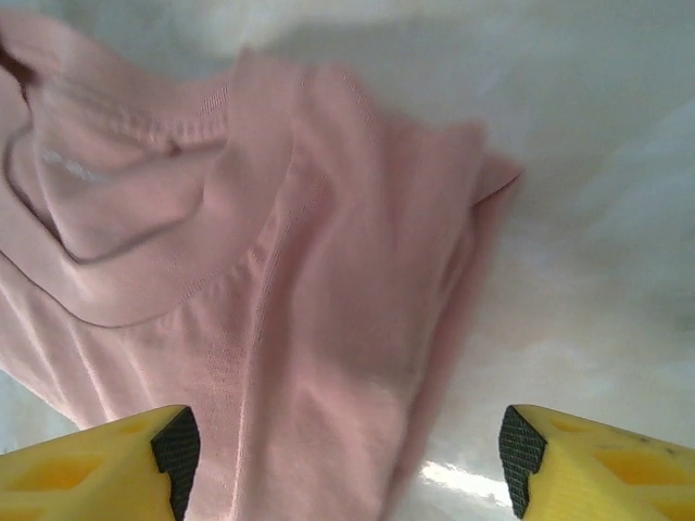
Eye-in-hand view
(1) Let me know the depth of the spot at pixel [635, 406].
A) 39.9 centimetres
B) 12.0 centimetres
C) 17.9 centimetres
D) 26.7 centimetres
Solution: B) 12.0 centimetres
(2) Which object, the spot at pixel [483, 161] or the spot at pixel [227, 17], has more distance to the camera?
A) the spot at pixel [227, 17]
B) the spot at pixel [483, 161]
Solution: A) the spot at pixel [227, 17]
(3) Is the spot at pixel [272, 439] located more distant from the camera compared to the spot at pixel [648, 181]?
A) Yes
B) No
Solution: A) Yes
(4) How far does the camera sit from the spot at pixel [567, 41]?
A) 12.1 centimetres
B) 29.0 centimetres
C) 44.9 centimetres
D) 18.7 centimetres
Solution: A) 12.1 centimetres
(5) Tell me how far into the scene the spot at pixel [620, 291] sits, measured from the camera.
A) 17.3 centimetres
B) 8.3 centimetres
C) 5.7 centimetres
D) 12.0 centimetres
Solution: D) 12.0 centimetres
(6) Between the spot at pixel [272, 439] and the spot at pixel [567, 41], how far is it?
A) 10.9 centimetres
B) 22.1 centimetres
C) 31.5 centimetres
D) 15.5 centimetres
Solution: D) 15.5 centimetres
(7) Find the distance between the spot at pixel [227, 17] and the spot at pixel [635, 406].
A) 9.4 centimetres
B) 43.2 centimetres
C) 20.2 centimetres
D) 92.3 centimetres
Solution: C) 20.2 centimetres
